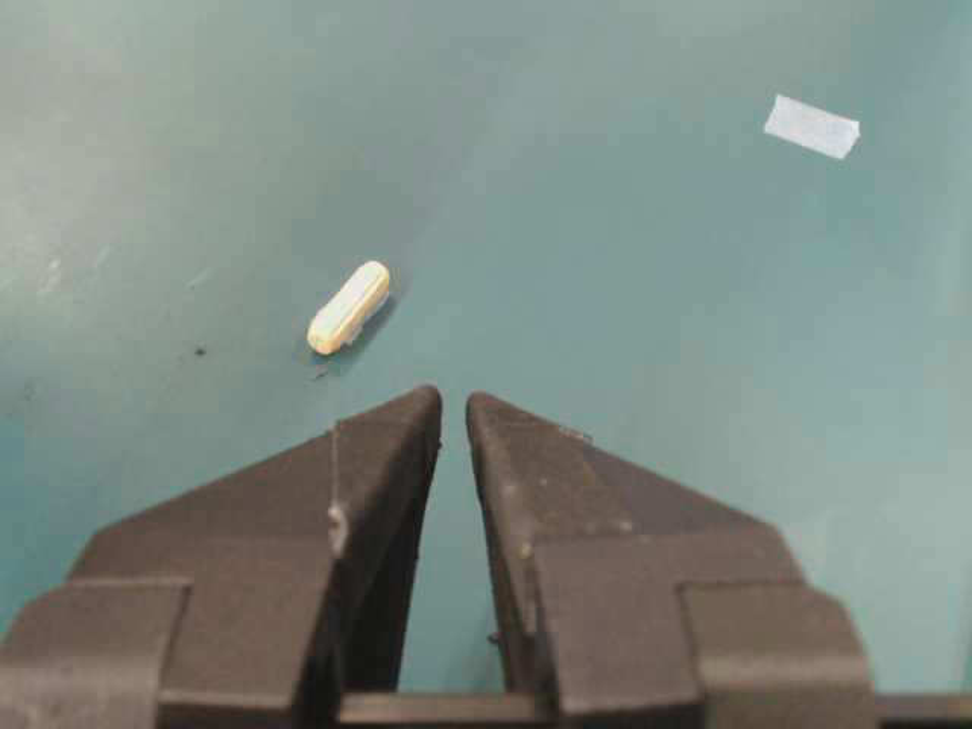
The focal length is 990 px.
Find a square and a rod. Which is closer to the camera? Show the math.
Square: pixel (813, 125), depth ≈ 29.6 cm
Rod: pixel (351, 309), depth ≈ 22.4 cm
Depths: 22.4 < 29.6
Closer: rod
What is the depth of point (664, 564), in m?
0.08
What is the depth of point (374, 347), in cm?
22.5
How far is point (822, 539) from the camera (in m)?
0.22
